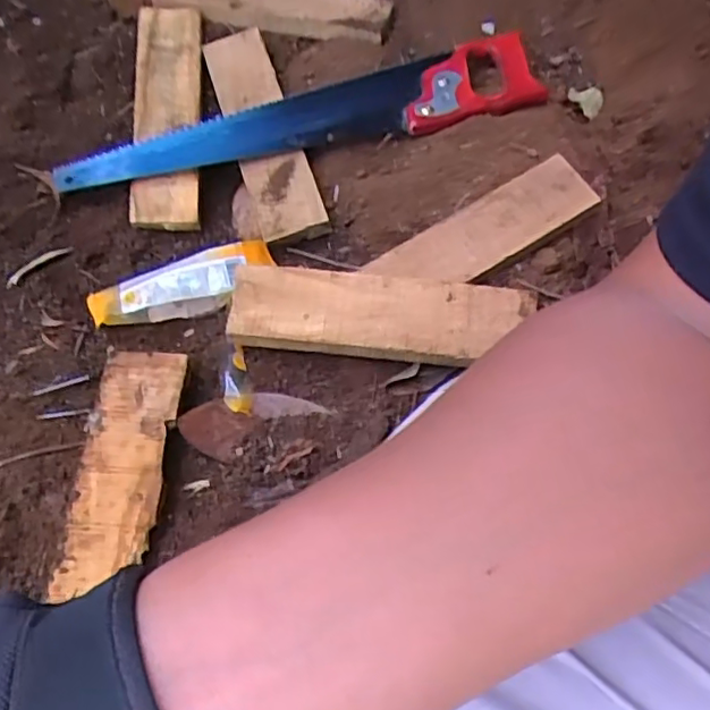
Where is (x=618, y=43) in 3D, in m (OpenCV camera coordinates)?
(0.263, -0.311, 0.686)

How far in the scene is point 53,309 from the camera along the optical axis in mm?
593

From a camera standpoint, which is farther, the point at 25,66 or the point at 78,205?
the point at 25,66

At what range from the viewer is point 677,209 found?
265 mm

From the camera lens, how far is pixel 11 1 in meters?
0.78

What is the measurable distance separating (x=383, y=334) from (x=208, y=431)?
6.10 inches

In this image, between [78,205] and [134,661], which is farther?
[78,205]

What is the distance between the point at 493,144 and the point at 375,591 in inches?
20.95

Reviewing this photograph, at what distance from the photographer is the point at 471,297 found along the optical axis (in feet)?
1.75

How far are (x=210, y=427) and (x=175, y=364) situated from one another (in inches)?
2.32

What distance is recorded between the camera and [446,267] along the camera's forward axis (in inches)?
22.35

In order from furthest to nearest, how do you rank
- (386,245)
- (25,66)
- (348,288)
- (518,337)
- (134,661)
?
1. (25,66)
2. (386,245)
3. (348,288)
4. (518,337)
5. (134,661)

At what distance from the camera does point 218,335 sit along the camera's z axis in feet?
1.94

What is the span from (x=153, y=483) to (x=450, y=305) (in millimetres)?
258

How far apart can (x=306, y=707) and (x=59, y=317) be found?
0.50m

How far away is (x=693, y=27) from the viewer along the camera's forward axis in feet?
2.13

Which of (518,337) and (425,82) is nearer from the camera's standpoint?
(518,337)

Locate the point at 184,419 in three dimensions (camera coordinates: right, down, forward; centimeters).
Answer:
(-13.1, 4.9, 52.6)

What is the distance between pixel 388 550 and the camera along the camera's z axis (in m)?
0.19

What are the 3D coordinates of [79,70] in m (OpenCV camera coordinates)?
(-0.298, -0.308, 0.744)

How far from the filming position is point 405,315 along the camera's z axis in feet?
1.74

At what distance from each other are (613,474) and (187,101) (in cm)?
59.6

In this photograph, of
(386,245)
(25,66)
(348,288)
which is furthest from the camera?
(25,66)
